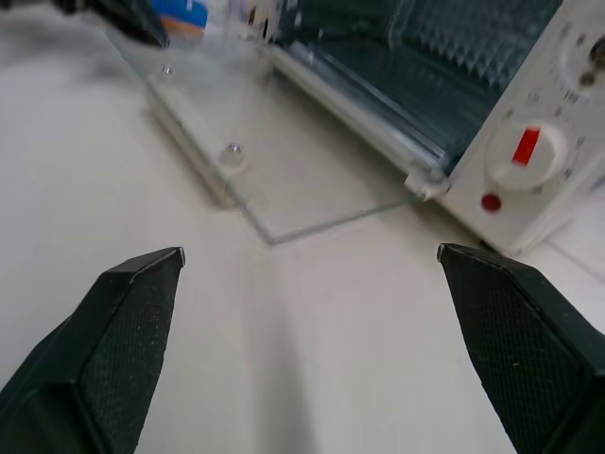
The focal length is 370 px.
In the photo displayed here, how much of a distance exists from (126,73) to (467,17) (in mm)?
371

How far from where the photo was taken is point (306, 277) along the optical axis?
21.2 cm

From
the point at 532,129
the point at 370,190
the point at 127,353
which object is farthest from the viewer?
the point at 370,190

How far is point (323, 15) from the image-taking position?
40.3 cm

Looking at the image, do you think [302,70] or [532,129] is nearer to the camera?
[532,129]

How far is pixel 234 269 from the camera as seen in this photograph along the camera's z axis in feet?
0.68

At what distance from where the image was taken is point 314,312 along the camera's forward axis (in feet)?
0.64

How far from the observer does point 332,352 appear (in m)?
0.18

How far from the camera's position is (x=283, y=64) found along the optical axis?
0.36 m

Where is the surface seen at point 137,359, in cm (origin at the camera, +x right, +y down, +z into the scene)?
(-3.1, 2.6, 7.2)

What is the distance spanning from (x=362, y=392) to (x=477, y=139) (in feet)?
0.60

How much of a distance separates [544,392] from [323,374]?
120 mm

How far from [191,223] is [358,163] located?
156mm

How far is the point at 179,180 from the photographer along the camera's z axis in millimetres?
251

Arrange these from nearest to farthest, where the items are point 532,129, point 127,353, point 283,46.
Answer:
1. point 127,353
2. point 532,129
3. point 283,46

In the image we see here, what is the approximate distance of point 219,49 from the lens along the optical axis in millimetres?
437

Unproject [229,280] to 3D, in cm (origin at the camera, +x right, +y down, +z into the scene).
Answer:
(-3.7, 3.0, 20.0)

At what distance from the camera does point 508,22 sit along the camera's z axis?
1.271 feet

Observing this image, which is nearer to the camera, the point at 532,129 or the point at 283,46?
the point at 532,129

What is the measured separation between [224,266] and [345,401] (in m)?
0.09

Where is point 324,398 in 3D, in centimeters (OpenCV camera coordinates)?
(1.2, 7.6, 16.3)

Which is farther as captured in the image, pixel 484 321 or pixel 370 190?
pixel 370 190

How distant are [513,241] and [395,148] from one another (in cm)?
10.6
